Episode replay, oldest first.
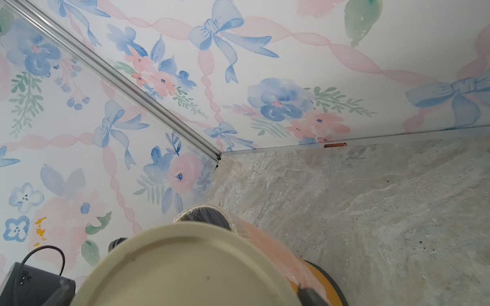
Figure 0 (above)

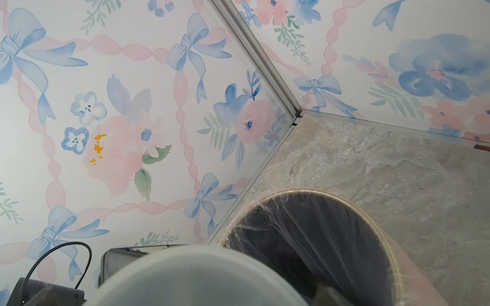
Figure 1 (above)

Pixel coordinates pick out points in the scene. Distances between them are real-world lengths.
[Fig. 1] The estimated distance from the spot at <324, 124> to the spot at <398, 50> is 0.287 metres.
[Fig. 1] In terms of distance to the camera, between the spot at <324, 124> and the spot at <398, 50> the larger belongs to the spot at <324, 124>.
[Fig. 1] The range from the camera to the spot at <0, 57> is 0.421 metres.
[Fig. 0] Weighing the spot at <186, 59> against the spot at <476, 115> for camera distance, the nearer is the spot at <476, 115>.
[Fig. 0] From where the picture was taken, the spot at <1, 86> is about 0.565 metres away.
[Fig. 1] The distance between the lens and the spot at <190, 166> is 0.748 metres.
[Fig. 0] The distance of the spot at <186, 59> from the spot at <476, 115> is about 0.541 metres.
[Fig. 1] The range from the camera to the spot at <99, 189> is 0.599 metres.
